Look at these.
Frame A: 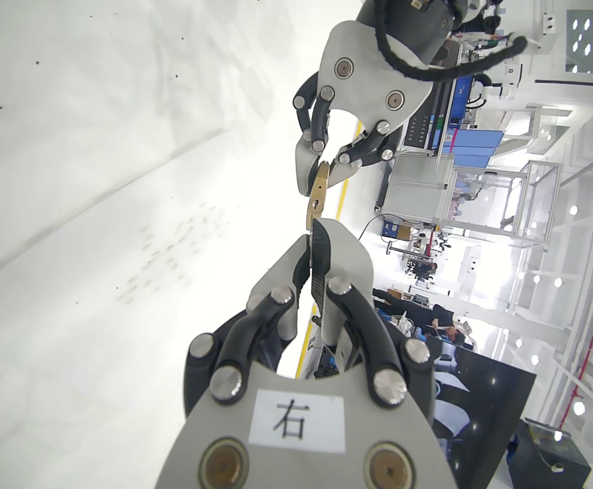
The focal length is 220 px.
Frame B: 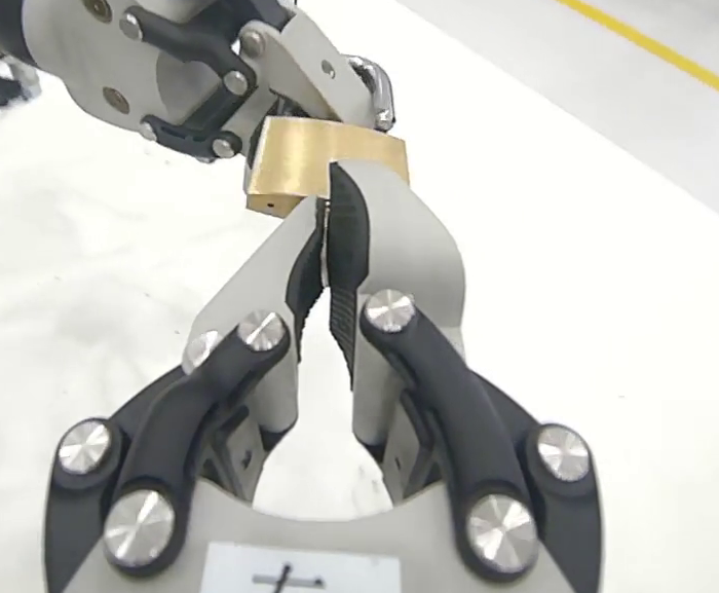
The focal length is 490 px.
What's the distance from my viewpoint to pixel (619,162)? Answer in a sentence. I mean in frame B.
It's roughly 0.443m from the lens.
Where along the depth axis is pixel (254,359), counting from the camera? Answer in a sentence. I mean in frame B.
It's about 0.082m away.
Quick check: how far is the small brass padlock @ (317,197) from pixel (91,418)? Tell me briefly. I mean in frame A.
Just about 0.333m.
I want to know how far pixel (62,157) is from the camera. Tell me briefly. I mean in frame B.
Somewhere near 0.393m.
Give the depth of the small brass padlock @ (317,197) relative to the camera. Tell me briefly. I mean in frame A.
Estimated at 0.171m.
